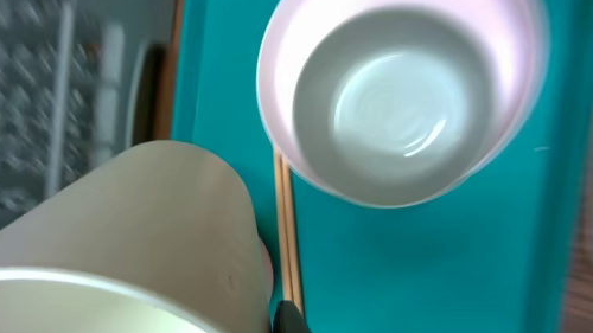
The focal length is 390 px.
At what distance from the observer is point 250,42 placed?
0.34 meters

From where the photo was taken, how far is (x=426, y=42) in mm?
267

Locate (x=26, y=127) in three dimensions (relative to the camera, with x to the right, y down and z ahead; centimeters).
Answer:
(-32.6, -4.8, 44.0)

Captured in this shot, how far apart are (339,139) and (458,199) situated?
9.1 centimetres

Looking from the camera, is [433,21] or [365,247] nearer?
[433,21]

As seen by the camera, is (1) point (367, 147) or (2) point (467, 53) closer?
(2) point (467, 53)

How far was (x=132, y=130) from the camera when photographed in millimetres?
345

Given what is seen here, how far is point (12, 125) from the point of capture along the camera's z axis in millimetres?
452

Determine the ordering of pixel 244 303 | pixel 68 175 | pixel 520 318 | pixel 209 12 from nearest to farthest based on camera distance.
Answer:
pixel 244 303 → pixel 520 318 → pixel 68 175 → pixel 209 12

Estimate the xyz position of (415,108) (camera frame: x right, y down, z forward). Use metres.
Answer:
(0.081, -0.039, 0.271)

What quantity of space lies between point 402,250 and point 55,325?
23.3 cm

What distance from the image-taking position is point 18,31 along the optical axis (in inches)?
17.39

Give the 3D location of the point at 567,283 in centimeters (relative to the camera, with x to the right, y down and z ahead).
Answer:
(16.3, 7.1, 24.2)

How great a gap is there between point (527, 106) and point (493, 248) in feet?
0.30

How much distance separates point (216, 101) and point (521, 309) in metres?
0.28

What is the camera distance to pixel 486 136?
0.811 ft

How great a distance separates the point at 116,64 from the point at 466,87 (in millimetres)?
278

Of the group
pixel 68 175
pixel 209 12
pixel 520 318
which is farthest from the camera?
pixel 209 12

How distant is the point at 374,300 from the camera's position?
287 mm

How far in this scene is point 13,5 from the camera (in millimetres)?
443

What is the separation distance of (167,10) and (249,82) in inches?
4.72

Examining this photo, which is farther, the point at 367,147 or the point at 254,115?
the point at 254,115

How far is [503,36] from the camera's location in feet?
0.80
